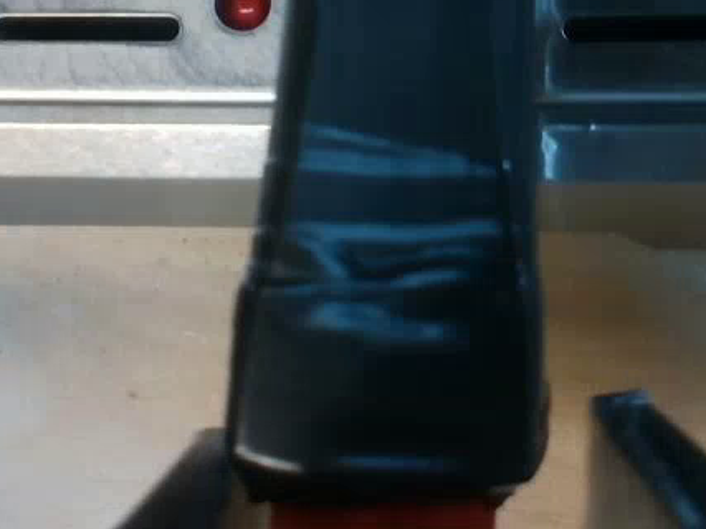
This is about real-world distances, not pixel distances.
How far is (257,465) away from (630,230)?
5.67 inches

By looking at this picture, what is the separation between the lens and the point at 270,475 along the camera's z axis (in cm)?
9.0

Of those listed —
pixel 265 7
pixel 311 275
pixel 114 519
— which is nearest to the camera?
pixel 311 275

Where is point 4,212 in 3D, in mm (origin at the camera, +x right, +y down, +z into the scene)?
(-74, -11, 222)

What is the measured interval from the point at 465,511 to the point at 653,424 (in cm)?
2.7

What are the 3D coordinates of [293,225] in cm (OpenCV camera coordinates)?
(-0.6, -0.4, 9.4)

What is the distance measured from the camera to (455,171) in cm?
9.4

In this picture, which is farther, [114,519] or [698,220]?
[114,519]

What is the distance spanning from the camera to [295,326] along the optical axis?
9.2 cm

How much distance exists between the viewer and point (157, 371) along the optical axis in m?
0.250

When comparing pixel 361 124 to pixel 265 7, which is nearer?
pixel 361 124

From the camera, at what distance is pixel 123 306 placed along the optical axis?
0.827 feet

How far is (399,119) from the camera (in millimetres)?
95

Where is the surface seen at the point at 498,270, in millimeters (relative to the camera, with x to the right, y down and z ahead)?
(13, 1, 91)

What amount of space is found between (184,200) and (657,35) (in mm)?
100

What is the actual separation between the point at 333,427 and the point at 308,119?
2.9cm

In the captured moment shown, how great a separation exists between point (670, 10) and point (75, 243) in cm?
15.1

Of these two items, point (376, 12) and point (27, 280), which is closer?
point (376, 12)

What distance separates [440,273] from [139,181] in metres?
0.123

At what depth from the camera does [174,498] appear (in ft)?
0.332

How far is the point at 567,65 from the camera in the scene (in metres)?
0.187

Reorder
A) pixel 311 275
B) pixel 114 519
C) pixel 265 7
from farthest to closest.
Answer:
pixel 114 519 > pixel 265 7 > pixel 311 275

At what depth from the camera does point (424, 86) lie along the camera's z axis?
9.5cm
